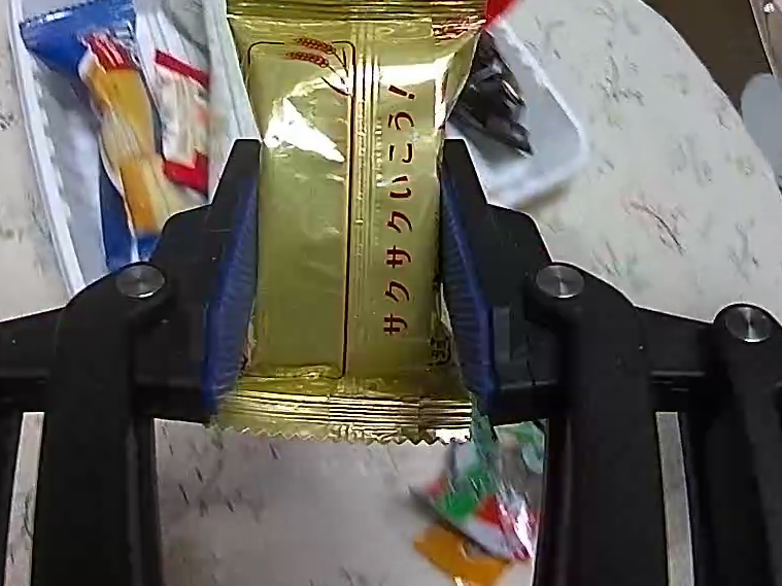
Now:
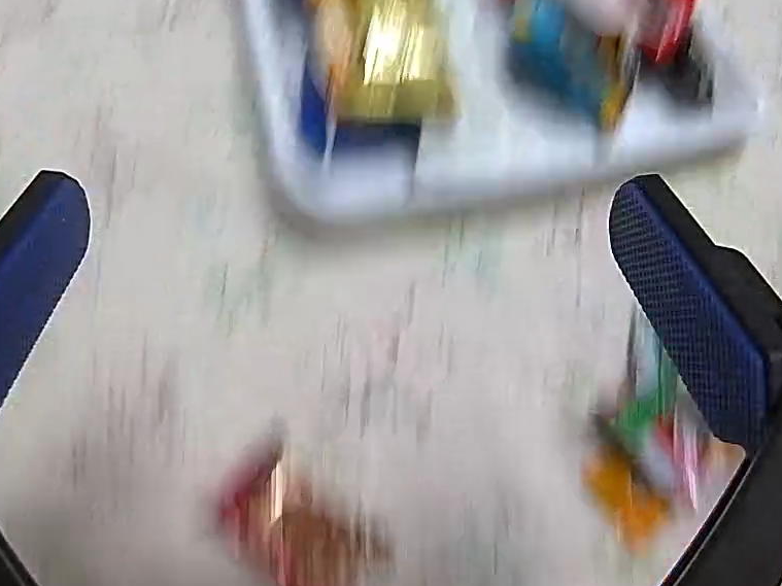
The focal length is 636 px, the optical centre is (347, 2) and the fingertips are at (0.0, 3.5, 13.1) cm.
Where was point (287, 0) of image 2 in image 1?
[68, 93]
